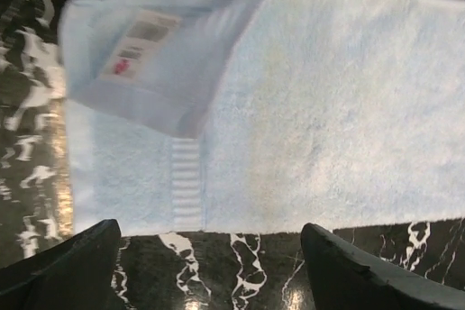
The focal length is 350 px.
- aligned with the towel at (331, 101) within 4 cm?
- No
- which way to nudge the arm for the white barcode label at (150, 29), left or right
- I'm going with left.
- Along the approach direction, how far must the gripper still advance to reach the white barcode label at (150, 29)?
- Approx. 11.9 cm.
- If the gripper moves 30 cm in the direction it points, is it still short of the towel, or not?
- No
